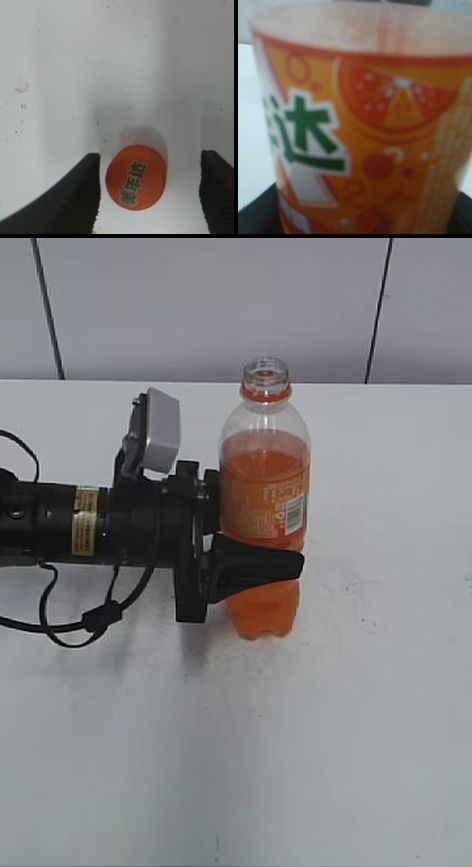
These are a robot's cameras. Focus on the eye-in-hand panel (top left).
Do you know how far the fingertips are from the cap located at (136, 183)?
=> 8 mm, roughly.
